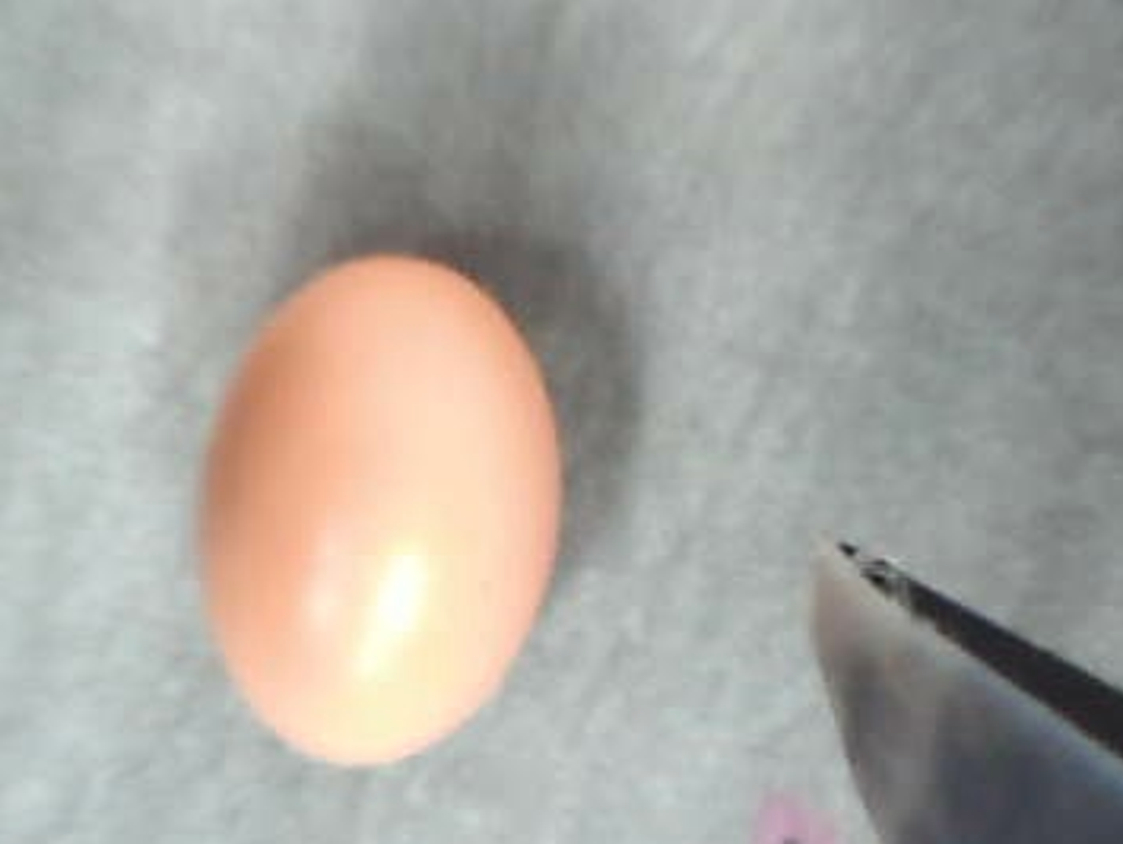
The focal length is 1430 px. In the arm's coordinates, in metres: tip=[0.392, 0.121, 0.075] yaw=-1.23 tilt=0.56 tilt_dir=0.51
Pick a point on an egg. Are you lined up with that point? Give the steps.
Egg: at (379, 493)
Where the gripper would land: (372, 571)
Error right in the picture ≈ 0.001 m
Error up in the picture ≈ 0.008 m
Picture right, in the arm's axes = (cos(yaw), sin(yaw)) = (cos(-1.23), sin(-1.23)) = (0.334, -0.942)
Picture up, in the arm's axes = (-sin(yaw), cos(yaw)) = (0.942, 0.334)
Move = error right × picture right + error up × picture up = 0.001 × (0.334, -0.942) + 0.008 × (0.942, 0.334) = (0.008, 0.002) m
Goal = tip + move = (0.392, 0.121) + (0.008, 0.002) = (0.400, 0.123) m
Length of the move = √(0.008² + 0.002²) = 0.008 m
Lined up (within 0.02 m)? 0.008 < 0.02, so yes
